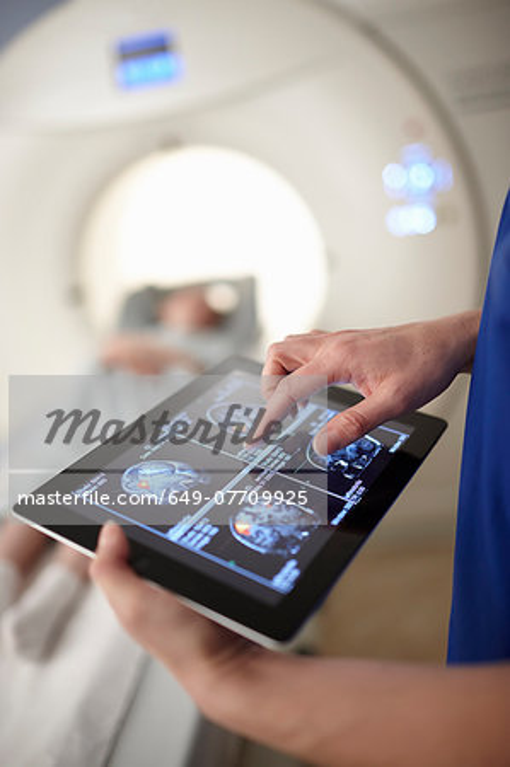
Operator: Could you estimate how far the point at <505, 300> is from the camera (cm)?
Robot: 49.6
Operator: Estimate depth: the digital tablet at <236, 498>. I need it in cm.
Robot: 56.9
Operator: Find the distance between the point at <299, 519> and the camera. I need it in cm.
Robot: 55.6
Operator: Guess how far the point at <186, 612> is from the lens. I need it in cm.
Robot: 51.1
